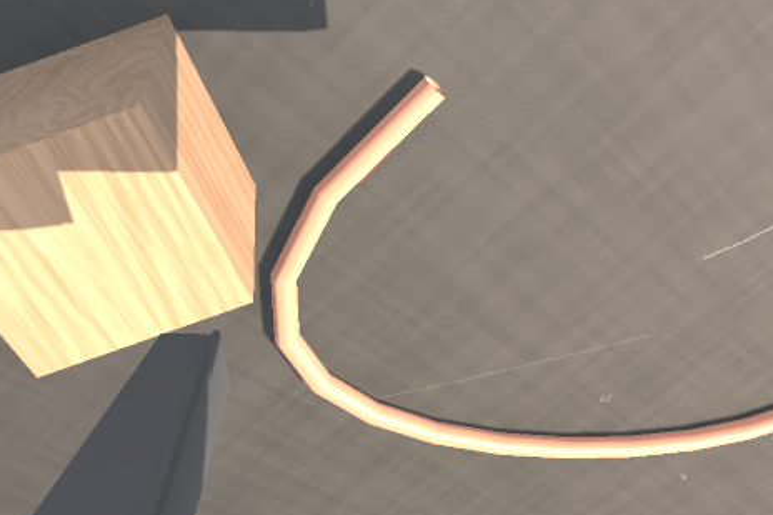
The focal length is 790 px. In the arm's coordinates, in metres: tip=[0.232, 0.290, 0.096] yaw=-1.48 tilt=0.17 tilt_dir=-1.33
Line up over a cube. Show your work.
Cube: pixel (87, 199)
Going straight down, the gripper lands at: (419, 114)
Gap right in the picture ≈ -0.053 m
Gap up in the picture ≈ 0.007 m, after correcting for the viewing angle (in raw pixels, the point is below the landing spot)
Picture right, in the arm's axes = (cos(yaw), sin(yaw)) = (cos(-1.48), sin(-1.48)) = (0.091, -0.996)
Picture up, in the arm's axes = (-sin(yaw), cos(yaw)) = (0.996, 0.091)
Move = gap right * picture right + gap up * picture up = -0.053 * (0.091, -0.996) + 0.007 * (0.996, 0.091) = (0.002, 0.053) m
New position = tip + move = (0.232, 0.290) + (0.002, 0.053) = (0.234, 0.343) m
Length of the move = sqrt(0.002^2 + 0.053^2) = 0.053 m
Lined up to begin with (within 0.02 m)? 0.053 >= 0.02, so no
